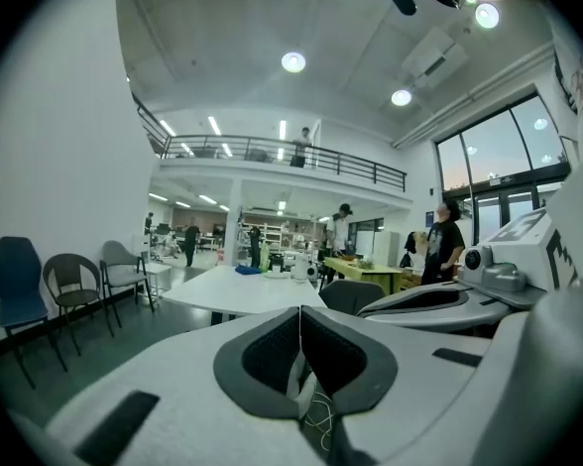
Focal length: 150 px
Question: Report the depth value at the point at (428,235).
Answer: Roughly 1.54 m.

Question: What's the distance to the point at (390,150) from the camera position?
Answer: Roughly 4.46 m.

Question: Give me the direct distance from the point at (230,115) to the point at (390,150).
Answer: Roughly 5.96 m.

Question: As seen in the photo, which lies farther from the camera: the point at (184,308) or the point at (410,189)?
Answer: The point at (410,189).

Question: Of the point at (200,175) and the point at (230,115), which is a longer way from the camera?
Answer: The point at (230,115).

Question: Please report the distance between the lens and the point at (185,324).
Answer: Roughly 1.29 m.

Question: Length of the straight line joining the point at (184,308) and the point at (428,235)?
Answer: Roughly 3.31 m.

